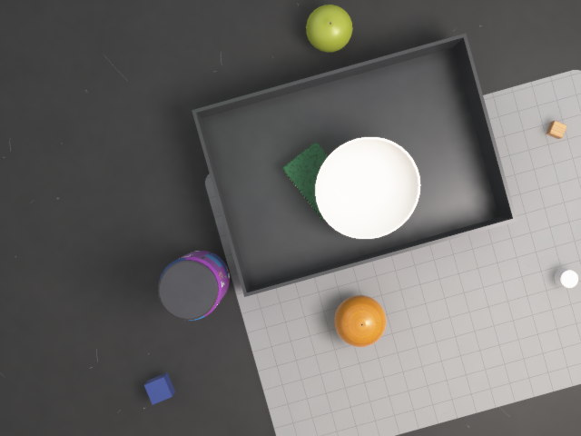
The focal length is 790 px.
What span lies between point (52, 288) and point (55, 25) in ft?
1.23

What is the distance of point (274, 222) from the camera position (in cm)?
113.7

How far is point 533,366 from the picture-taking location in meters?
1.14

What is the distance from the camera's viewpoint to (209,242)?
114.3 centimetres

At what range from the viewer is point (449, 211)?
1136mm

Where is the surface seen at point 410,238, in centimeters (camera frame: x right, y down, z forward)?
(17.2, 2.9, 113.7)

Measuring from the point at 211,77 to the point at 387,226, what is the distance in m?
0.33

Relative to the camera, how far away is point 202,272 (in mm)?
990

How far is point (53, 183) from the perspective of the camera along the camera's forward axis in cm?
114.1

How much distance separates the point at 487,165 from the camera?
112.3 centimetres

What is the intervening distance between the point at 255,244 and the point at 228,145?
147 mm

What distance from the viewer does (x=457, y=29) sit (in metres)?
1.14

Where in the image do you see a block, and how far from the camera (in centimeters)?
(556, 129), 111.7 centimeters

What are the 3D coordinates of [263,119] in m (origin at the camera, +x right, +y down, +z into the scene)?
(-0.038, -0.141, 1.134)

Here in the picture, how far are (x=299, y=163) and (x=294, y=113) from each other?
75mm

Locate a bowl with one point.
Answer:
(368,187)
